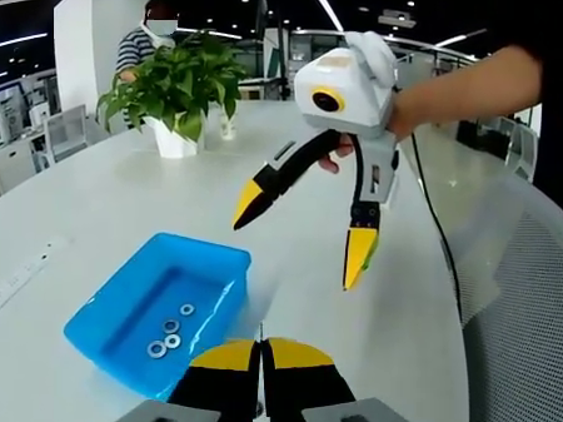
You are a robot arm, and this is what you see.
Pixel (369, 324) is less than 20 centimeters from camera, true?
no
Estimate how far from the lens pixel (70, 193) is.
around 50 centimeters
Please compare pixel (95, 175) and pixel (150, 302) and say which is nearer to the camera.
pixel (150, 302)
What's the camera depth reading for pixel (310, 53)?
around 546 centimeters
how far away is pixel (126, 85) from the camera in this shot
around 50 centimeters
